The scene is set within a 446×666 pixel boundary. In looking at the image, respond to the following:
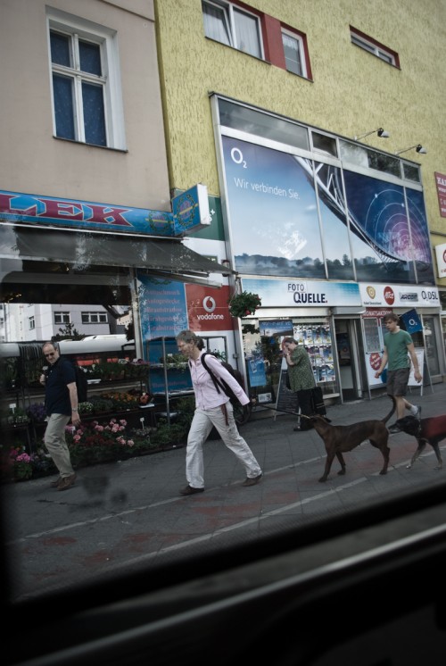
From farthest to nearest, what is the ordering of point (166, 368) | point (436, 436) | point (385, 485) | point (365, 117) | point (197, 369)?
point (365, 117)
point (166, 368)
point (197, 369)
point (436, 436)
point (385, 485)

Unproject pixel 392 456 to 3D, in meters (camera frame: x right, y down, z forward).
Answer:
(0.94, 0.69, 2.70)

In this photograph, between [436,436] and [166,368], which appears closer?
[436,436]

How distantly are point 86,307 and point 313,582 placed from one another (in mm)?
6487

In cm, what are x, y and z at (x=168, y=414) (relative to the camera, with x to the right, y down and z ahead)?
(-75, 111, 662)

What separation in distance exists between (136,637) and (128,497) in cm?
336

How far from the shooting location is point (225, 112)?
8.70 metres

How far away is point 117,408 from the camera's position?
631 cm

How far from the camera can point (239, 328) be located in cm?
827

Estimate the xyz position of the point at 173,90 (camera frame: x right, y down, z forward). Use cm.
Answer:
(-82, -400, 801)

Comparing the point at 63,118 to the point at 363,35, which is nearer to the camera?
the point at 63,118

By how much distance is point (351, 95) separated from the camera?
11.4 metres

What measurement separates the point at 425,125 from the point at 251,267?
26.5ft

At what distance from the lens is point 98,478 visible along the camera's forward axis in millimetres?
5352

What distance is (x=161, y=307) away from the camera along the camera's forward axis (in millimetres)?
7438

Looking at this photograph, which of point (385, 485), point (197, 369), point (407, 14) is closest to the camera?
point (385, 485)

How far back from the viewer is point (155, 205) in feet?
24.8

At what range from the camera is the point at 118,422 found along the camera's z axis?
6273mm

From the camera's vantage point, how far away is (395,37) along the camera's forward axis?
39.2 feet

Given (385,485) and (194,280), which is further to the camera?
(194,280)

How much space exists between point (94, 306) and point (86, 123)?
111 inches

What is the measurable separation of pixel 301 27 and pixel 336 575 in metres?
11.9

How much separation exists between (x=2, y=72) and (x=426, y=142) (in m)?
11.3
